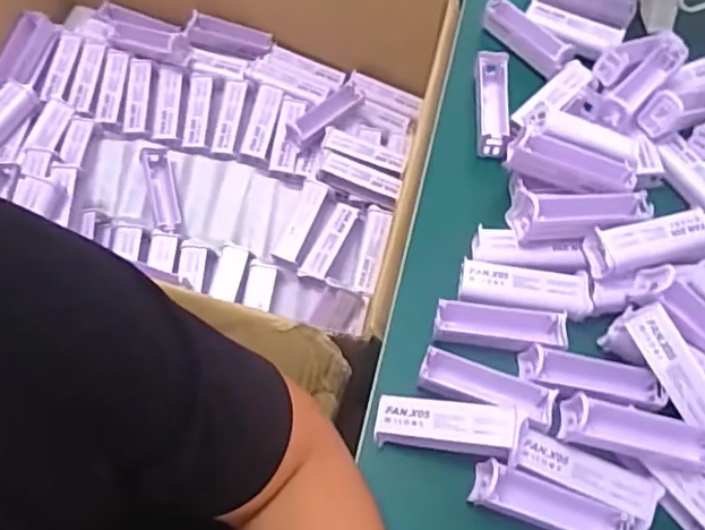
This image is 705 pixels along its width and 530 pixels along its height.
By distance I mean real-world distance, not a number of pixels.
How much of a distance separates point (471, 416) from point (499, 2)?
1.403 feet

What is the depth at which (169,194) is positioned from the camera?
747 mm

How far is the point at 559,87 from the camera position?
1.973 feet

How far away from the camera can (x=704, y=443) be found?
0.430 m

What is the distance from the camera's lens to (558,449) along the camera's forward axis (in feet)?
1.468

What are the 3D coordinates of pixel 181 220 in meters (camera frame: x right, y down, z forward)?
(-0.191, -0.050, 0.728)

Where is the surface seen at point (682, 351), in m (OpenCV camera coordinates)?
(0.235, 0.062, 0.455)

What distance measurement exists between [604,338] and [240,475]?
0.995ft

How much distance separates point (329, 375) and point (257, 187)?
0.316 meters

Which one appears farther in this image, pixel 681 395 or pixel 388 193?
pixel 388 193

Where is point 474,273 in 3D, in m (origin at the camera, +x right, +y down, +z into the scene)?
(0.098, 0.007, 0.515)

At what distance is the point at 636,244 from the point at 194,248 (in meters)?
0.435

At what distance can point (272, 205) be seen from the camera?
756 millimetres

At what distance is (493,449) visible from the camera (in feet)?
1.445

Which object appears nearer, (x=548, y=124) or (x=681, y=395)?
(x=681, y=395)

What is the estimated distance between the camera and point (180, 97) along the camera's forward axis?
787 millimetres

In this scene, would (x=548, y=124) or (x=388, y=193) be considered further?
(x=388, y=193)

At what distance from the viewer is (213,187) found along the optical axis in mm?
782

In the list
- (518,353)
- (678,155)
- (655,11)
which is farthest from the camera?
(655,11)

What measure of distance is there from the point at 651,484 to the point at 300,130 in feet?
1.664

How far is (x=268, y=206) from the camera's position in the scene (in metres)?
0.760

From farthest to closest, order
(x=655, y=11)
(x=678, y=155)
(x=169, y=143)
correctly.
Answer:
1. (x=169, y=143)
2. (x=655, y=11)
3. (x=678, y=155)

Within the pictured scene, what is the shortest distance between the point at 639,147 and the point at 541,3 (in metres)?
0.196
